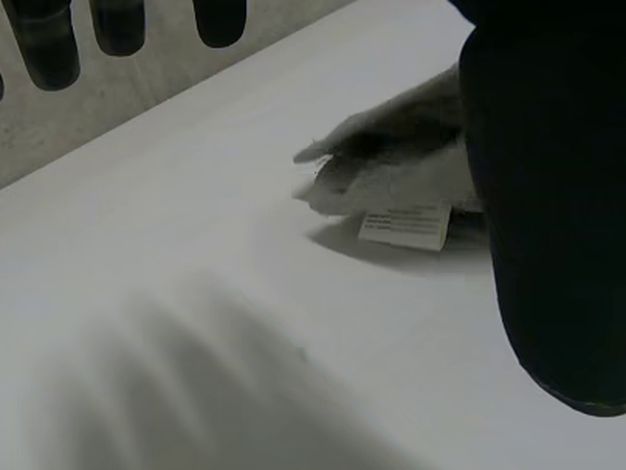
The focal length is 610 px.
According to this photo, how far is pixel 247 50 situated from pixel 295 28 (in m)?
0.07

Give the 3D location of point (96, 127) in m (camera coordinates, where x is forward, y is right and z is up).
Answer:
(0.661, -0.240, 0.119)

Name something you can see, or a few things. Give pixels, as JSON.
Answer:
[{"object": "white label", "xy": [405, 227]}, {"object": "towel", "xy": [395, 172]}]

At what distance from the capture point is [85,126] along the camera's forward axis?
65.4 cm

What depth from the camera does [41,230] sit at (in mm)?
447

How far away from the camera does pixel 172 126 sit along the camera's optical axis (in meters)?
0.58

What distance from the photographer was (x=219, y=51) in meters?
0.72

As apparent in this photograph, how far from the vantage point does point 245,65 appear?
0.70 metres

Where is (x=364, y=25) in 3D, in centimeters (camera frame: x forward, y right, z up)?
(66.6, 5.2, 21.9)

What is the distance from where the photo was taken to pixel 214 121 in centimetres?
54.2

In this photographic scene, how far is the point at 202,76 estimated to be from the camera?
72.0 cm

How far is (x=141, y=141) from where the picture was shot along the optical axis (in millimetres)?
572
